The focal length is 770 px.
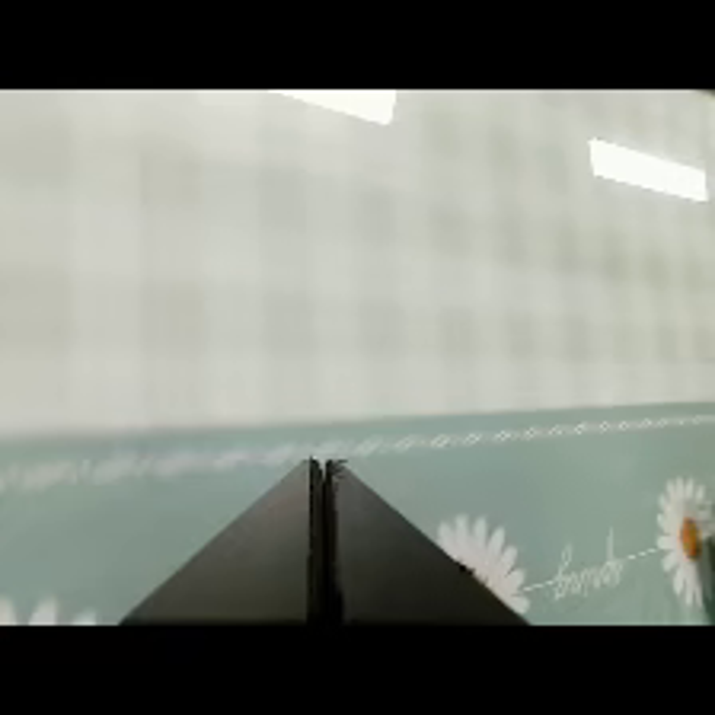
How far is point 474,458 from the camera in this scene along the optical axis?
1.812 ft

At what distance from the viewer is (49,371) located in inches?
14.78

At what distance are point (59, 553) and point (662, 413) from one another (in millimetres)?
570

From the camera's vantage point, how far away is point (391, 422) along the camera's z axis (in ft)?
1.67

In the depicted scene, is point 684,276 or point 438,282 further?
point 684,276

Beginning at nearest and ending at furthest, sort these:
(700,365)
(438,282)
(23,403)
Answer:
(23,403), (438,282), (700,365)

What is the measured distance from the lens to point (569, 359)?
2.118 feet

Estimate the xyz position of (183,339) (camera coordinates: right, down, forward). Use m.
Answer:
(-0.082, -0.016, 0.424)

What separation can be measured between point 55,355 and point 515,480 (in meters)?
0.35

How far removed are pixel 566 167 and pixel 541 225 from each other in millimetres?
79

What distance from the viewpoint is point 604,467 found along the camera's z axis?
0.65 m

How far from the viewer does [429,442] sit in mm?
528

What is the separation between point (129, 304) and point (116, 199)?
0.06m

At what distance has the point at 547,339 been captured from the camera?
630 mm

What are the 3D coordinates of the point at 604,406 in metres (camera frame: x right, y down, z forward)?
(0.236, 0.032, 0.666)

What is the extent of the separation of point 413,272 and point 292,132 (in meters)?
0.13

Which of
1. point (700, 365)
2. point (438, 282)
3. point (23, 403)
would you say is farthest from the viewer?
point (700, 365)

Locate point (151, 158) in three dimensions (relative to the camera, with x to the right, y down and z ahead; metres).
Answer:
(-0.101, -0.118, 0.426)

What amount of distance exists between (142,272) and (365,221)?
0.17 m

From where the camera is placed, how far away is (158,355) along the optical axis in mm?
413

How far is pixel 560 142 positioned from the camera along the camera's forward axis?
0.69 m
